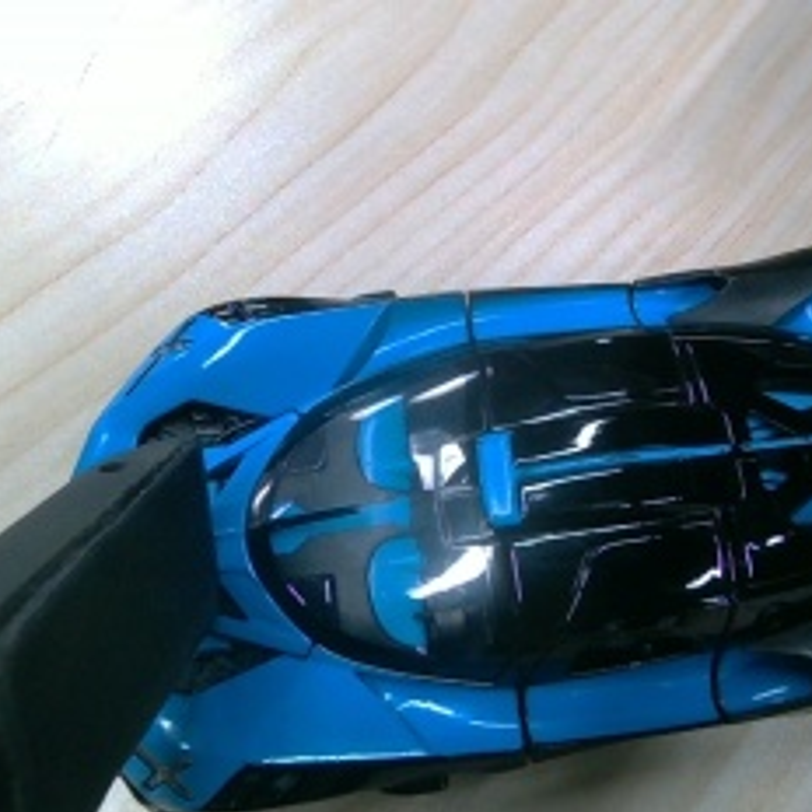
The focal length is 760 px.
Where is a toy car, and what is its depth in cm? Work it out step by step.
Position in the image: (572, 488)
Edges: (579, 288), (643, 732)
Size in the image = √((643 - 579)² + (732 - 288)²) = 449 px
Actual size ≈ 6.1 cm
Distance = focal length · actual size / size in the image = 760 · 6.1 / 449 = 10.3 cm
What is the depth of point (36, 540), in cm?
6.6
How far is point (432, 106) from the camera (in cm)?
15.7
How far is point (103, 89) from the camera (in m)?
0.154
